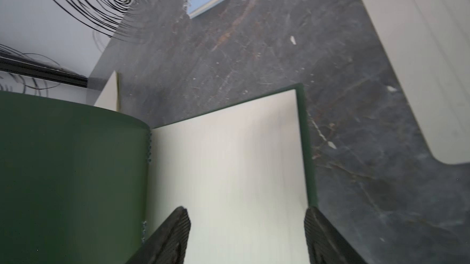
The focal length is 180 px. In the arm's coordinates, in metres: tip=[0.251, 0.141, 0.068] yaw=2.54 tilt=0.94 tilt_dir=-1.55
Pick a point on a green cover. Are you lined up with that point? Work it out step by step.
Green cover: at (71, 150)
Going straight down, the gripper lands at: (293, 199)
Offset right in the image ≈ -0.187 m
Offset up in the image ≈ 0.034 m
Image right, in the arm's axes = (cos(yaw), sin(yaw)) = (cos(2.54), sin(2.54)) = (-0.824, 0.566)
Image up, in the arm's axes = (-sin(yaw), cos(yaw)) = (-0.566, -0.824)
Move = offset right × image right + offset up × image up = -0.187 × (-0.824, 0.566) + 0.034 × (-0.566, -0.824) = (0.135, -0.134) m
New position = tip + move = (0.251, 0.141) + (0.135, -0.134) = (0.386, 0.007) m
Length of the move = √(0.135² + (-0.134)²) = 0.190 m
Lined up (within 0.02 m)? 0.190 ≥ 0.02, so no
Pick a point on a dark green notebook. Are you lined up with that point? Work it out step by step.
Dark green notebook: at (80, 182)
Going straight down, the gripper lands at: (293, 199)
Offset right in the image ≈ -0.191 m
Offset up in the image ≈ 0.005 m
Image right, in the arm's axes = (cos(yaw), sin(yaw)) = (cos(2.54), sin(2.54)) = (-0.824, 0.566)
Image up, in the arm's axes = (-sin(yaw), cos(yaw)) = (-0.566, -0.824)
Move = offset right × image right + offset up × image up = -0.191 × (-0.824, 0.566) + 0.005 × (-0.566, -0.824) = (0.155, -0.112) m
New position = tip + move = (0.251, 0.141) + (0.155, -0.112) = (0.406, 0.029) m
Length of the move = √(0.155² + (-0.112)²) = 0.191 m
Lined up (within 0.02 m)? 0.191 ≥ 0.02, so no
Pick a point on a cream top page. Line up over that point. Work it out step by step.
Cream top page: at (225, 169)
Going straight down, the gripper lands at: (293, 199)
Offset right in the image ≈ -0.073 m
Offset up in the image ≈ 0.019 m
Image right, in the arm's axes = (cos(yaw), sin(yaw)) = (cos(2.54), sin(2.54)) = (-0.824, 0.566)
Image up, in the arm's axes = (-sin(yaw), cos(yaw)) = (-0.566, -0.824)
Move = offset right × image right + offset up × image up = -0.073 × (-0.824, 0.566) + 0.019 × (-0.566, -0.824) = (0.049, -0.057) m
New position = tip + move = (0.251, 0.141) + (0.049, -0.057) = (0.300, 0.084) m
Length of the move = √(0.049² + (-0.057)²) = 0.075 m
Already lined up (within 0.02 m)? 0.075 ≥ 0.02, so no
